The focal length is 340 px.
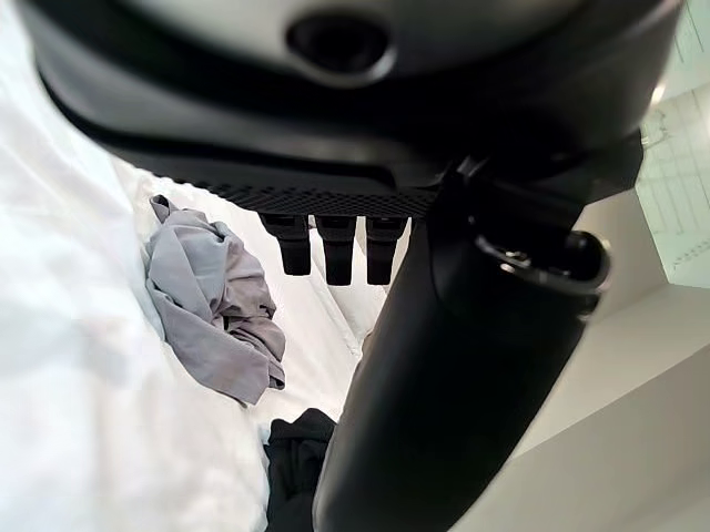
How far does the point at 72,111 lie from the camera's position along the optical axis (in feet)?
0.169

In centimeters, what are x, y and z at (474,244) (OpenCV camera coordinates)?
(1.7, -0.6, 5.6)

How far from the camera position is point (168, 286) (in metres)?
0.282

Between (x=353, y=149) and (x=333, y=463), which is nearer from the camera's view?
(x=353, y=149)

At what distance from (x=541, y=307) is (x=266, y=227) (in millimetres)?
94

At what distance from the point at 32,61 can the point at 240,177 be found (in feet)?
1.157

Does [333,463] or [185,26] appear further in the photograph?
[333,463]

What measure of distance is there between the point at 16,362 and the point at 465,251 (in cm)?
20.5

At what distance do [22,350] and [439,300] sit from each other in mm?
202

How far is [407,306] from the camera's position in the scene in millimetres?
67

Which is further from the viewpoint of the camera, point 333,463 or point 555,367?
point 333,463

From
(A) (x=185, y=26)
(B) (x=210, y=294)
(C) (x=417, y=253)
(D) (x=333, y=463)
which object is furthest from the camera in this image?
(B) (x=210, y=294)

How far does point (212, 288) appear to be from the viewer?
0.324 metres

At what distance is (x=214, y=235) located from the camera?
0.345 metres

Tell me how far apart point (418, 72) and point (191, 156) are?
4.2 cm

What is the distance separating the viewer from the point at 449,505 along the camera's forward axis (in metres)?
0.077

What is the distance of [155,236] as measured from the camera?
0.985 ft

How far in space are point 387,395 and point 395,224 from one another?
0.061 meters

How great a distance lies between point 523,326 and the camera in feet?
0.190

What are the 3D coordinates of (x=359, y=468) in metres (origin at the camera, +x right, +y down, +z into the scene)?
(-0.003, 0.046, 0.081)

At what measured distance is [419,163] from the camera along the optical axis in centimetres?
6.1

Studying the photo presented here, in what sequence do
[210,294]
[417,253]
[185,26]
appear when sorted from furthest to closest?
[210,294] → [417,253] → [185,26]

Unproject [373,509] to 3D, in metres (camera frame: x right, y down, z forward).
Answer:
(0.000, 0.056, 0.082)
